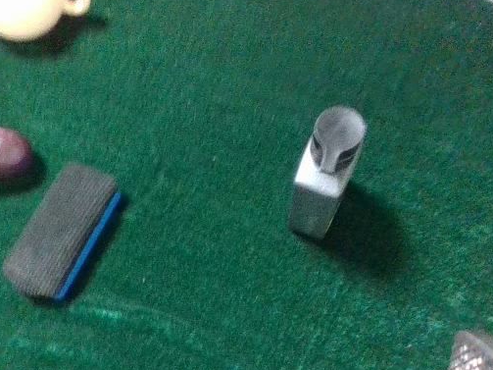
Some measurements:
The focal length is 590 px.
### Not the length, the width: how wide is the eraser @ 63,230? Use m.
0.059 meters

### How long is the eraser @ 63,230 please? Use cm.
12.1 centimeters

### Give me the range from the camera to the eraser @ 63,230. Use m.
0.497 meters

